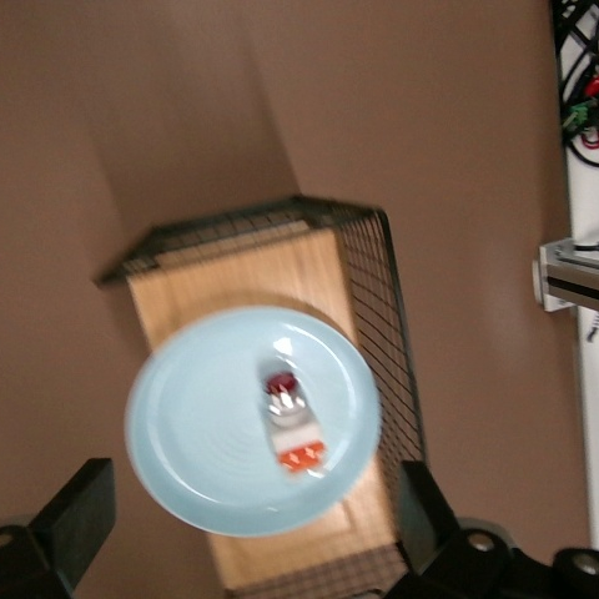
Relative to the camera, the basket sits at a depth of 30.8 cm.
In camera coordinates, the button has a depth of 36.7 cm.
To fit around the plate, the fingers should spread 18.5 cm.
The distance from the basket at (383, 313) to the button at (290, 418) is 11.6 cm.
